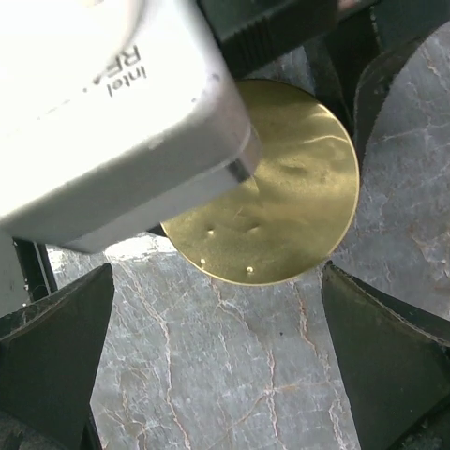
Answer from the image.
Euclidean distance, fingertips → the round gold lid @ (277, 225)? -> approximately 32 mm
